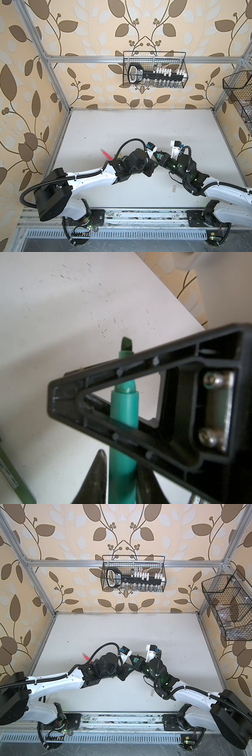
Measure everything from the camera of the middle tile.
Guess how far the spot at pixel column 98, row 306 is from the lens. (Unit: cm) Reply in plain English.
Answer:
Its depth is about 33 centimeters.
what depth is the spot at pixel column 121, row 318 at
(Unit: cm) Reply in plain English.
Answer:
The depth is 34 centimeters.
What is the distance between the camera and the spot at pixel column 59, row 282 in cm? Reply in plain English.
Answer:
It's roughly 31 centimeters from the lens.
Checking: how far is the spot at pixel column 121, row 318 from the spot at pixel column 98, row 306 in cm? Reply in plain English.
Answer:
6 centimeters or so.
